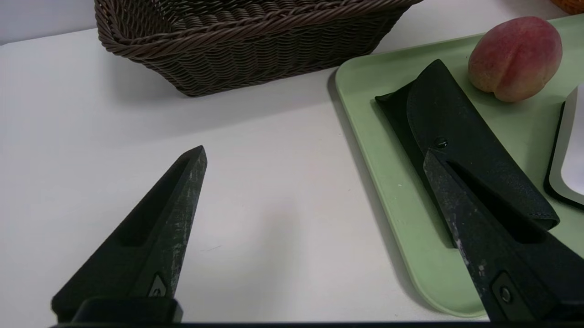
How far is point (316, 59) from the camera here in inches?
12.64

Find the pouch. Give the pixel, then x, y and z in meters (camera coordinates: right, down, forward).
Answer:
(460, 136), at (0.143, -0.025, 0.247)

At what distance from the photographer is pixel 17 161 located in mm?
303

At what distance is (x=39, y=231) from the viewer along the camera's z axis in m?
0.265

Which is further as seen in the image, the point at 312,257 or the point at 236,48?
the point at 236,48

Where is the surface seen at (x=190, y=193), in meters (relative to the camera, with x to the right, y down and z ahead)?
(-0.035, 0.010, 0.102)

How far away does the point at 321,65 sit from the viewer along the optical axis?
334 millimetres

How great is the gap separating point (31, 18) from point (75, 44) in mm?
55

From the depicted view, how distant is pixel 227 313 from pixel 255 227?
0.230 feet

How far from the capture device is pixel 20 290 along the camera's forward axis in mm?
240

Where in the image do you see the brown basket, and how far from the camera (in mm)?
(237, 40), 246 mm

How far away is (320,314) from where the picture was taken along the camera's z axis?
0.221 m

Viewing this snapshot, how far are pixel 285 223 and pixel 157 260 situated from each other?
0.612ft

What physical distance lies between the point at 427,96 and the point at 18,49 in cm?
51.4

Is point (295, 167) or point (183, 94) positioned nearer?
point (295, 167)

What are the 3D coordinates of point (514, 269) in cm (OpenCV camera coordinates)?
(5.5, 2.5, 7.1)

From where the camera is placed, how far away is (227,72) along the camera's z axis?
11.81 inches

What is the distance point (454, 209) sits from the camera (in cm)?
9.9
